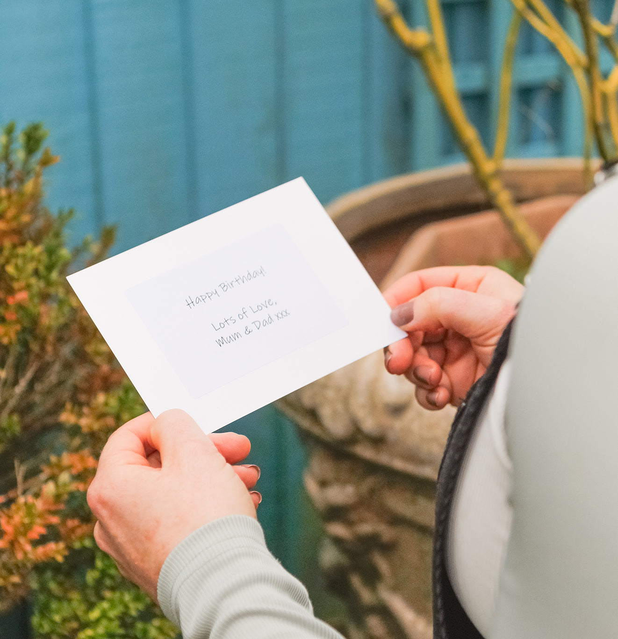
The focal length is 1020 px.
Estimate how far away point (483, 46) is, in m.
1.11
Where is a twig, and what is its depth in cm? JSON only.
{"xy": [506, 88], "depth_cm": 106.3}
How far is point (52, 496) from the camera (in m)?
0.79
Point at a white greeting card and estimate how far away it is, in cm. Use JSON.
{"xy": [237, 308], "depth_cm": 62.8}
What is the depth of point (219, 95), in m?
1.05
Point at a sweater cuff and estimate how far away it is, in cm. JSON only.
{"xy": [204, 555], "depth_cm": 51.5}
